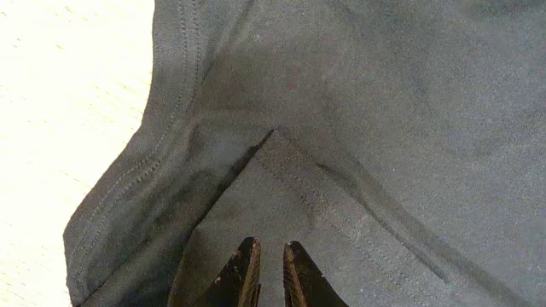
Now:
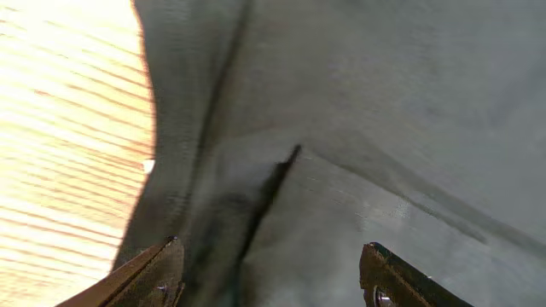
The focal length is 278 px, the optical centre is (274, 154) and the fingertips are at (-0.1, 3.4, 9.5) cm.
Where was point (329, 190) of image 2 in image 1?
[290, 178]
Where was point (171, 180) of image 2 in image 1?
[152, 143]
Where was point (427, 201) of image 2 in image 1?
[392, 220]
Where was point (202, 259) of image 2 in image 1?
[160, 218]
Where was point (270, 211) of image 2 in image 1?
[231, 185]
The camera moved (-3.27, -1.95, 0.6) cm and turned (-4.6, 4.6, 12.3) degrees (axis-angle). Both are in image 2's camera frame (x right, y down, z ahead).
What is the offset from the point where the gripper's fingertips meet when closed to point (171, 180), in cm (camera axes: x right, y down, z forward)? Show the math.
Same point in image 1: (152, 143)
Lens distortion: small
With the camera's turn undone = (152, 143) rotated by (4.6, -4.6, -12.3) degrees = (122, 150)
Shift in x = 122 − 171 = -49 px
Pixels from centre = 122 − 274 = -152 px
Depth = (focal length × move right − pixels from centre × move ahead) / shift = (278 × (-3.27) − (-152) × 0.6) / (-49) = (-909.06 − (-91.2)) / (-49) = -817.86 / (-49) = 16.7 cm
Right of the camera = (x − centre x) × depth / focal length = (171 − 274) × 16.7 / 278 = -6.2 cm
Down from the camera = (y − centre y) × depth / focal length = (180 − 154) × 16.7 / 278 = 1.6 cm
Offset = (right, down, depth) − fingertips = (-6.2, 1.6, 16.7) − (-0.1, 3.4, 9.5) = (-6.1, -1.8, 7.2) cm
Would the fingertips close on that exact spot? no
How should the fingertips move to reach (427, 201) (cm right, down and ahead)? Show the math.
Same point in image 1: (392, 220)
Lens distortion: small
With the camera's turn undone = (392, 220) rotated by (4.6, -4.6, -12.3) degrees = (374, 172)
Shift in x = 374 − 427 = -53 px
Pixels from centre = 374 − 274 = 100 px
Depth = (focal length × move right − pixels from centre × move ahead) / shift = (278 × (-3.27) − 100 × 0.6) / (-53) = (-909.06 − 60) / (-53) = -969.06 / (-53) = 18.3 cm
Right of the camera = (x − centre x) × depth / focal length = (427 − 274) × 18.3 / 278 = 10.1 cm
Down from the camera = (y − centre y) × depth / focal length = (201 − 154) × 18.3 / 278 = 3.1 cm
Offset = (right, down, depth) − fingertips = (10.1, 3.1, 18.3) − (-0.1, 3.4, 9.5) = (10.2, -0.3, 8.8) cm
Would the fingertips close on that exact spot? no
